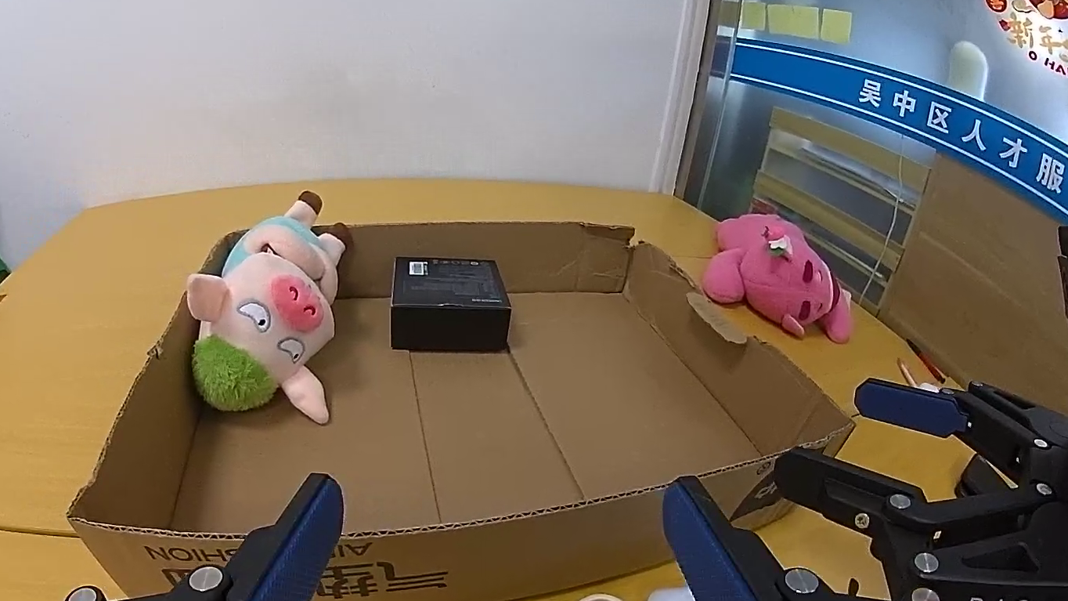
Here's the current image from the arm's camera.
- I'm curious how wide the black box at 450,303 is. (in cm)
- 9.7cm
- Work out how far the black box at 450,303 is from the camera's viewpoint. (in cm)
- Its depth is about 38.6cm.
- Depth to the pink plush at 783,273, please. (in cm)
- 51.5cm, roughly.
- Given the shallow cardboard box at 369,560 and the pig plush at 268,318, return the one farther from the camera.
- The pig plush is further away.
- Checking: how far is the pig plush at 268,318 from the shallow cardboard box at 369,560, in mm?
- roughly 182mm
